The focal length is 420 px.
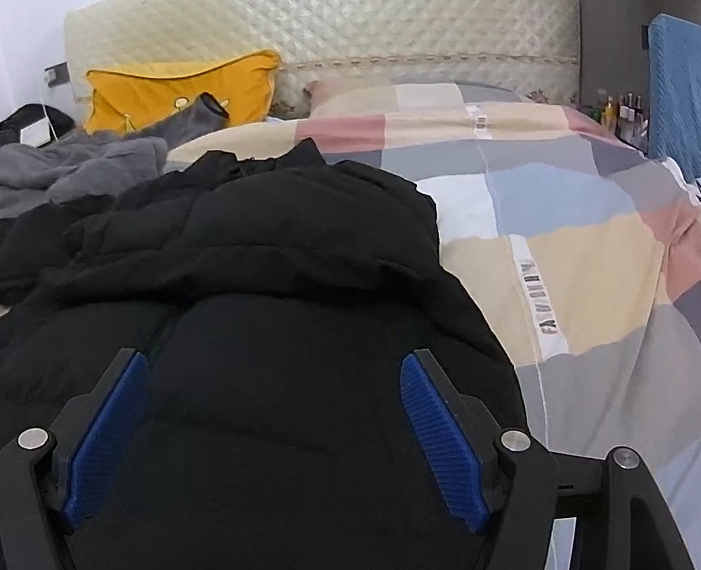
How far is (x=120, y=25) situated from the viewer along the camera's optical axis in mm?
1009

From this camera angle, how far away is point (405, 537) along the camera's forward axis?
0.197m

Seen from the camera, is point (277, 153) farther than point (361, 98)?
No

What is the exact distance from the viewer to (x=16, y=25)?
1035mm

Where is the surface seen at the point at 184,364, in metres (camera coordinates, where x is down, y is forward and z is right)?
(0.059, 0.280, -0.116)

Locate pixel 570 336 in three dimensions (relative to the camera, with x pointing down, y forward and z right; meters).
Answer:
(0.053, 0.368, 0.218)

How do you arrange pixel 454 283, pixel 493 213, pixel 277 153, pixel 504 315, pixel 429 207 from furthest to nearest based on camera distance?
1. pixel 277 153
2. pixel 493 213
3. pixel 429 207
4. pixel 504 315
5. pixel 454 283

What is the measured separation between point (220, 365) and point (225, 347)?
0.020m

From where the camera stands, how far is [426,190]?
0.622 metres

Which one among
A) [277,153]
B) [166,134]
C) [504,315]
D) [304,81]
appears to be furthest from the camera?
[304,81]

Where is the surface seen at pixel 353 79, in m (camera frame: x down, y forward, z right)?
(-0.559, 1.056, 0.026)

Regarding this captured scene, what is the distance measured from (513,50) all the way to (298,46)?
649 millimetres

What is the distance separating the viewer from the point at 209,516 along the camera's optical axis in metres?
0.187

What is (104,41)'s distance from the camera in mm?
1031

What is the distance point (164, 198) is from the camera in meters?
0.550

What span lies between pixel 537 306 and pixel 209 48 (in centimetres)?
115.5

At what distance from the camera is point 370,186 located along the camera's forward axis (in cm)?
43.8

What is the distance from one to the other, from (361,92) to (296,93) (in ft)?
0.873

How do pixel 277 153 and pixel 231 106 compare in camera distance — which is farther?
pixel 231 106

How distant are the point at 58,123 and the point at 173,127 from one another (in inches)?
29.38

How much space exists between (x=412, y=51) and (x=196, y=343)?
108.9 cm

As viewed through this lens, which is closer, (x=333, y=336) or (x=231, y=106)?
(x=333, y=336)

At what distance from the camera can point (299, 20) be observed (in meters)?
1.029
